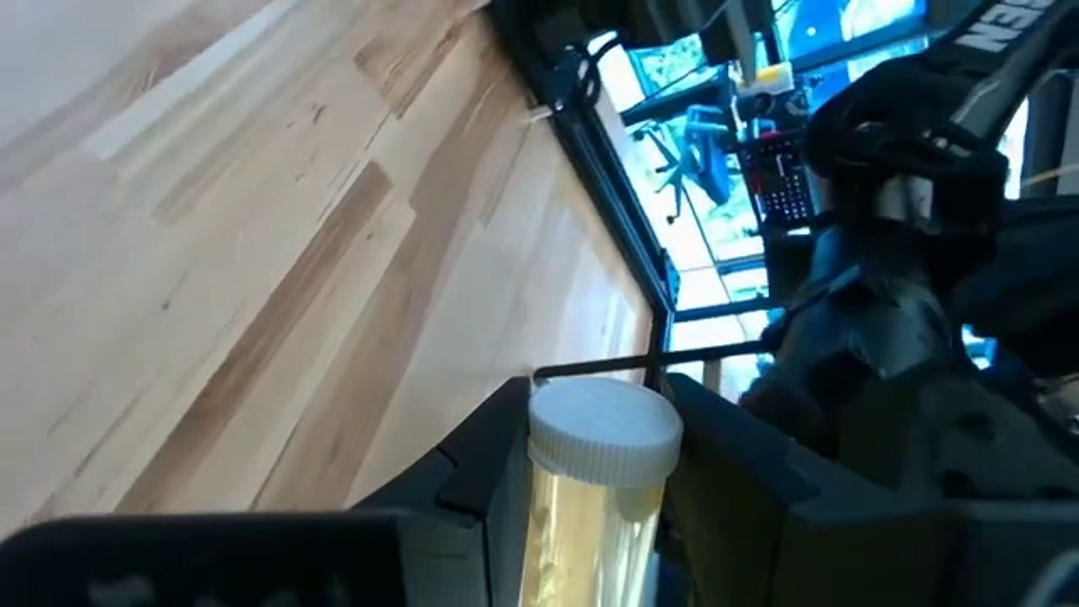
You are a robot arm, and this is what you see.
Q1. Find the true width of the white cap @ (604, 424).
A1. 1in

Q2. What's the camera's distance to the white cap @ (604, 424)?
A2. 3in

